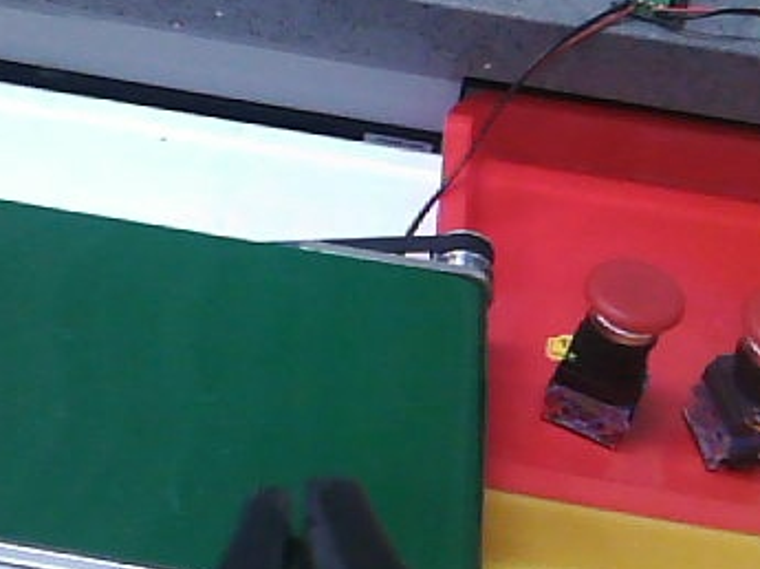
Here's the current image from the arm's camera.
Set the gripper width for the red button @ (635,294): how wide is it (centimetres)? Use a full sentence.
The red button @ (635,294) is roughly 3.6 centimetres across.

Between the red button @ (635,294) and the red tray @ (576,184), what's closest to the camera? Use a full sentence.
Of the two, the red button @ (635,294) and the red tray @ (576,184), the one nearest the camera is the red button.

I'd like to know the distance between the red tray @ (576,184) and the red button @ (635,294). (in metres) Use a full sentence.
The vector from the red tray @ (576,184) to the red button @ (635,294) has a length of 0.175 metres.

